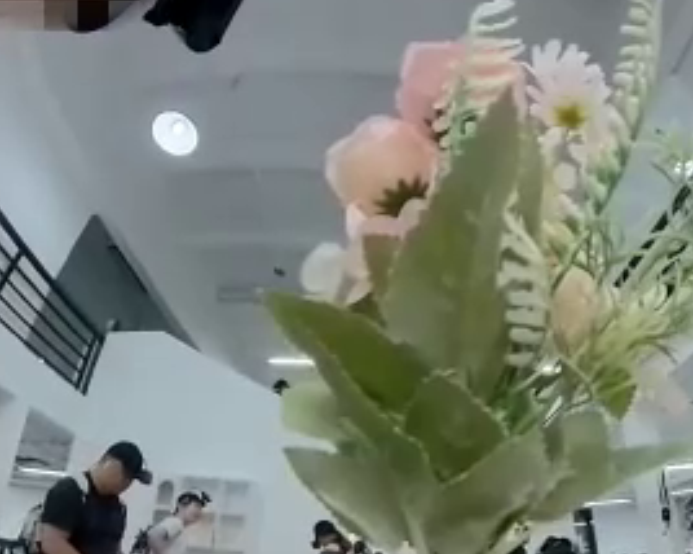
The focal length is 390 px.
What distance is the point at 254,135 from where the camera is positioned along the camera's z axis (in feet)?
17.879

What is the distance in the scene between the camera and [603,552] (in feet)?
16.761

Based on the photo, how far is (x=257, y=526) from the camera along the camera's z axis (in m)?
2.937

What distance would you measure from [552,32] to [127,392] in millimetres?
5693

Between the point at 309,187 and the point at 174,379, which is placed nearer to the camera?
the point at 174,379

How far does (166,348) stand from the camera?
4.376 meters

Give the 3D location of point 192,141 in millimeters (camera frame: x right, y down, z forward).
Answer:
(-1643, -1462, 4347)

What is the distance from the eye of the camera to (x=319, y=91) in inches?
193.45

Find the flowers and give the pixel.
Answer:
(474, 283)

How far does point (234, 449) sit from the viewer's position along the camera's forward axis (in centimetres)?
345.5

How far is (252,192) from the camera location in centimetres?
613.2

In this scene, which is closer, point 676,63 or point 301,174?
point 676,63

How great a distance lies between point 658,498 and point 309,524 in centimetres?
289.7

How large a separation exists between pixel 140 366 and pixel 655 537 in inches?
204.88

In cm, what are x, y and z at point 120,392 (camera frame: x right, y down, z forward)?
(-250.4, 109.7, 408.9)

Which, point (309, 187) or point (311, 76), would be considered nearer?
point (311, 76)

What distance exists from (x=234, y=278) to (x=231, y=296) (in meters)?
0.511

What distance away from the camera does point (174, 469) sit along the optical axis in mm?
3372
